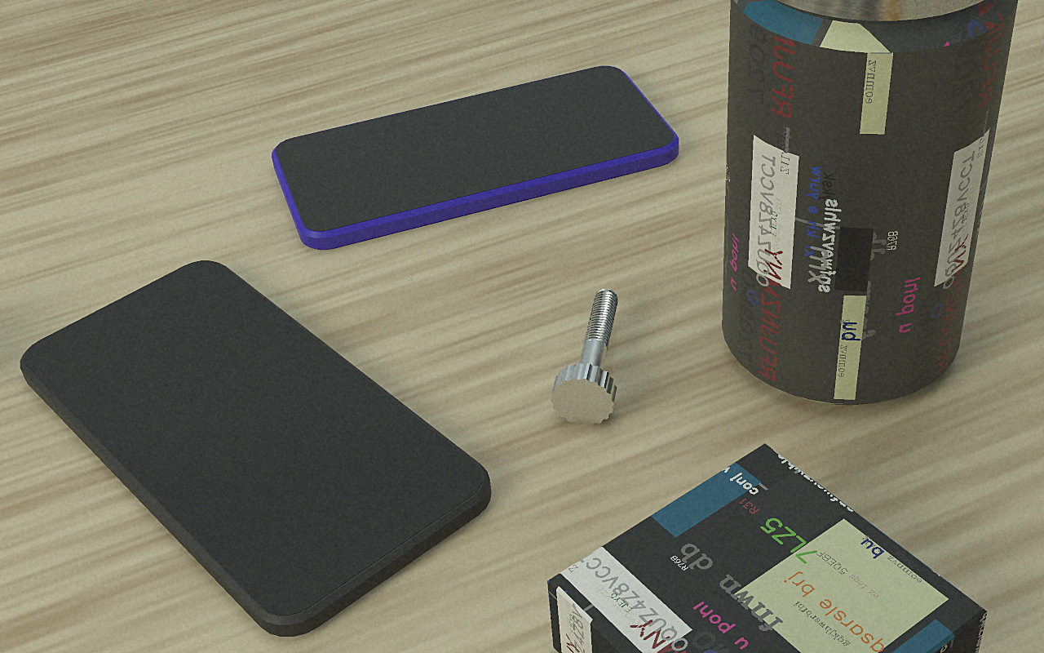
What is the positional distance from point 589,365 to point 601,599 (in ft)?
0.315

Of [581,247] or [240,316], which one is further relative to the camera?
[581,247]

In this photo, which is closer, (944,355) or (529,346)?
(944,355)

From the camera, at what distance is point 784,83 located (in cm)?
35.4

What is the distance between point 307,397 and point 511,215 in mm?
120

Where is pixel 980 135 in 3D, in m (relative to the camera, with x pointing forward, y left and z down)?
(0.364, -0.121, -0.050)

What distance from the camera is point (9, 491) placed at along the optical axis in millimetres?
416

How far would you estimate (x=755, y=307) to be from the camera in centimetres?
40.7

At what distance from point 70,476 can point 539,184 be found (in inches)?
7.72

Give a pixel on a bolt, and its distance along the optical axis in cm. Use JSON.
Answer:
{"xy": [586, 379], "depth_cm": 40.8}

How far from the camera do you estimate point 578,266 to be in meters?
0.482

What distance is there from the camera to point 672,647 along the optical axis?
0.321 meters

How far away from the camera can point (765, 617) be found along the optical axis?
1.069ft

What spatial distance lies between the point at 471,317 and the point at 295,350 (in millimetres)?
60

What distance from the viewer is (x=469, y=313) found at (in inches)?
18.36

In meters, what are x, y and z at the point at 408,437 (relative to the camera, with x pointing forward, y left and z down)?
(0.410, 0.034, 0.033)

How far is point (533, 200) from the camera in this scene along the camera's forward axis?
0.515m

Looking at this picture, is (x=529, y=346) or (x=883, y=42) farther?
(x=529, y=346)
